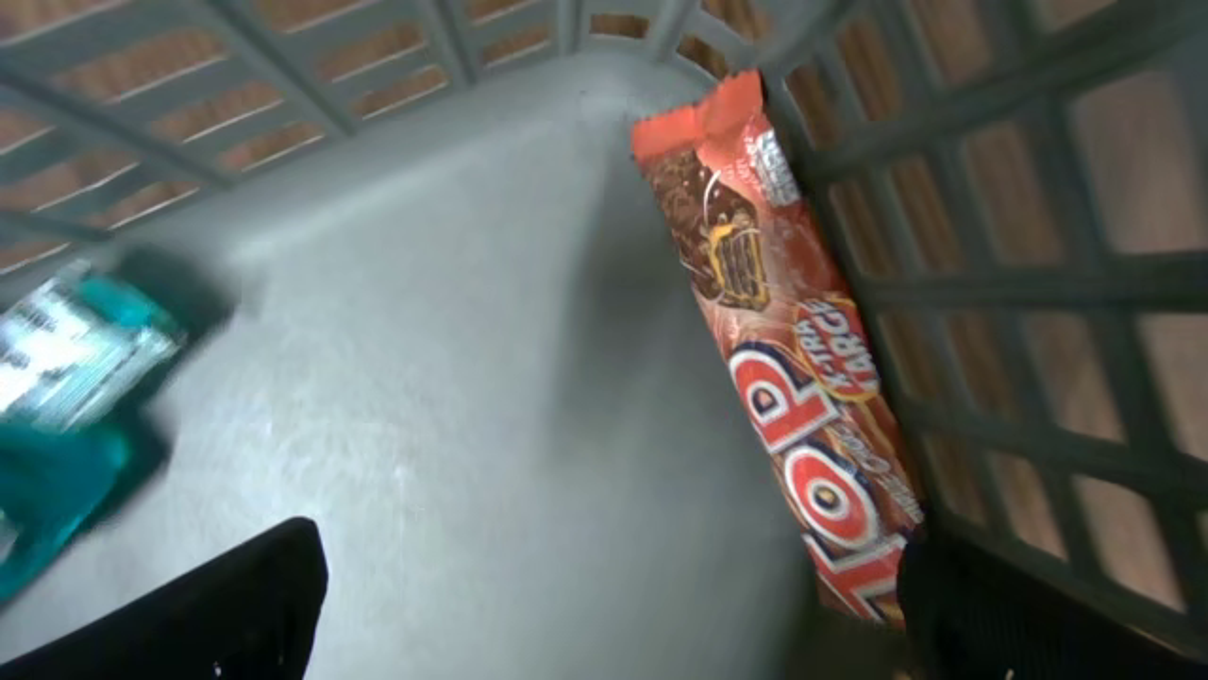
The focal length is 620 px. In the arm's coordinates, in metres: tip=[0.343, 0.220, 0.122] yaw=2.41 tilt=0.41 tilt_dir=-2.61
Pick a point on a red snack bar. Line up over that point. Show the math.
Red snack bar: at (793, 378)
Spot straight below the gripper: (564, 428)
Offset right in the picture ≈ 0.063 m
Offset up in the picture ≈ 0.019 m
Picture right, in the arm's axes = (cos(yaw), sin(yaw)) = (cos(2.41), sin(2.41)) = (-0.744, 0.668)
Picture up, in the arm's axes = (-sin(yaw), cos(yaw)) = (-0.668, -0.744)
Move = offset right × picture right + offset up × picture up = 0.063 × (-0.744, 0.668) + 0.019 × (-0.668, -0.744) = (-0.060, 0.028) m
Target = tip + move = (0.343, 0.220) + (-0.060, 0.028) = (0.283, 0.248) m
Distance to move = √((-0.060)² + 0.028²) = 0.066 m
Lined up already (within 0.02 m)? 0.066 ≥ 0.02, so no
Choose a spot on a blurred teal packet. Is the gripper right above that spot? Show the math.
Blurred teal packet: at (76, 378)
Spot straight below the gripper: (564, 428)
Offset right in the picture ≈ -0.124 m
Offset up in the picture ≈ 0.019 m
Picture right, in the arm's axes = (cos(yaw), sin(yaw)) = (cos(2.41), sin(2.41)) = (-0.744, 0.668)
Picture up, in the arm's axes = (-sin(yaw), cos(yaw)) = (-0.668, -0.744)
Move = offset right × picture right + offset up × picture up = -0.124 × (-0.744, 0.668) + 0.019 × (-0.668, -0.744) = (0.080, -0.097) m
Target = tip + move = (0.343, 0.220) + (0.080, -0.097) = (0.423, 0.123) m
Distance to move = √(0.080² + (-0.097)²) = 0.126 m
Lined up (within 0.02 m)? 0.126 ≥ 0.02, so no
